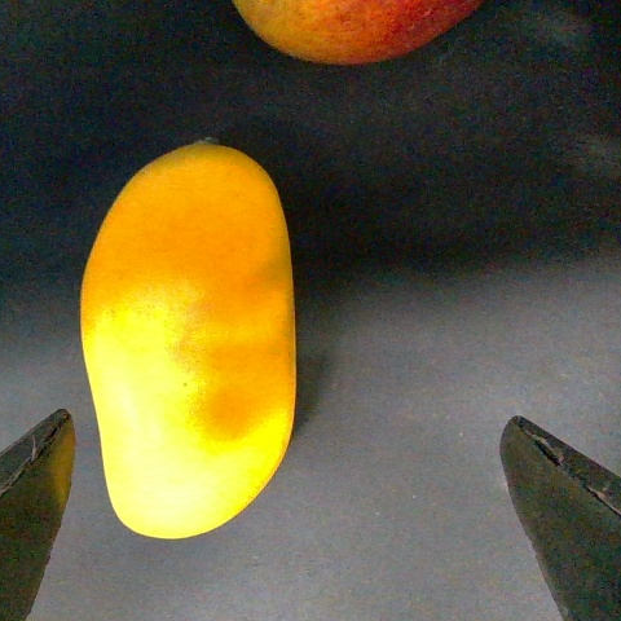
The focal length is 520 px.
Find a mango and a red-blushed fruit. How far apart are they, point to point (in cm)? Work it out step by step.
Mango: at (189, 342), depth: about 12.3 cm
Red-blushed fruit: at (351, 23), depth: about 12.9 cm
Difference in the image plane: about 8.9 cm
Depth difference = 12.9 - 12.3 = 0.6 cm
Distance = sqrt(difference in the image plane^2 + depth difference^2) = sqrt(8.9^2 + 0.6^2) = 8.9 cm
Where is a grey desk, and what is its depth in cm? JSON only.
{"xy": [441, 390], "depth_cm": 16.2}
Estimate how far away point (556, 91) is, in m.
0.15
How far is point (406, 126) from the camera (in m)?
0.16
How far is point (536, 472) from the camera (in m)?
0.09
